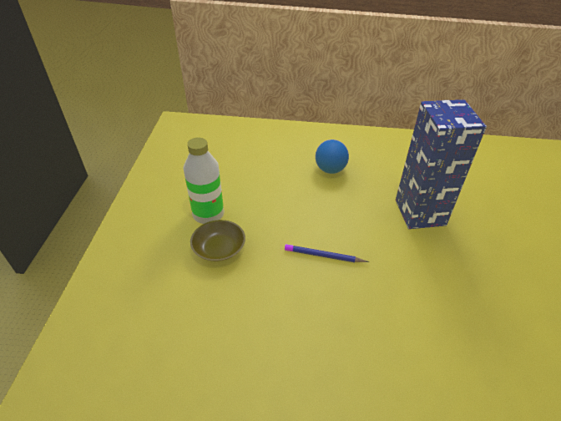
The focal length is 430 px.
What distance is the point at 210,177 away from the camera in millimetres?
683

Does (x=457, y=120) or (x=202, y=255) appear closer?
(x=457, y=120)

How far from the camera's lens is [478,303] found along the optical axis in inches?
24.86

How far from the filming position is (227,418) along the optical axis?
1.702 ft

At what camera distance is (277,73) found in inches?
44.29

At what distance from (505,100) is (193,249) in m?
0.92

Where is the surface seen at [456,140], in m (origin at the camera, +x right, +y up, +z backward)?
(0.258, 0.103, -0.612)

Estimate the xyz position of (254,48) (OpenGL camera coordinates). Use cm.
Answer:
(-6.6, 41.0, -108.3)

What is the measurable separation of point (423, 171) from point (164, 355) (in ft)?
1.52

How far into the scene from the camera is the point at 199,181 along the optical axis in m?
0.68

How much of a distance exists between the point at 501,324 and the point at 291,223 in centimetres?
36.6

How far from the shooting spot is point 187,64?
113.5 centimetres

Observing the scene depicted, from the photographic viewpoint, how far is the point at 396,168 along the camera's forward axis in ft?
2.83

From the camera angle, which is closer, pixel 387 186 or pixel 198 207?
pixel 198 207

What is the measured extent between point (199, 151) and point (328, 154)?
258 mm

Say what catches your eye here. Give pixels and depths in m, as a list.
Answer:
- pen (323, 254): 0.689 m
- bowl (217, 240): 0.717 m
- ball (331, 156): 0.802 m
- box (437, 162): 0.638 m

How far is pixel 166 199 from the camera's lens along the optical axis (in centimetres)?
79.3
